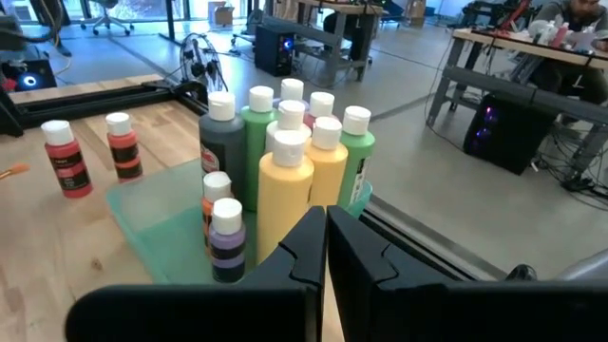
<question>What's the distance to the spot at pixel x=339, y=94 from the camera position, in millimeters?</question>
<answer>Approximately 3324 mm</answer>
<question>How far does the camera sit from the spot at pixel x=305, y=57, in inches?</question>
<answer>Approximately 148.8 in</answer>
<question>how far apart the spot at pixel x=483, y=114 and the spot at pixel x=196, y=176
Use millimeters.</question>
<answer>Approximately 2533 mm</answer>
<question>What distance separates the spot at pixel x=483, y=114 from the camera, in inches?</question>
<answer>Approximately 93.2 in</answer>
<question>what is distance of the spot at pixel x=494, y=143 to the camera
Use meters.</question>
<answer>Approximately 2.376 m</answer>
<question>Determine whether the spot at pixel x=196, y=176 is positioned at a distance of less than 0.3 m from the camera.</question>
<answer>No</answer>
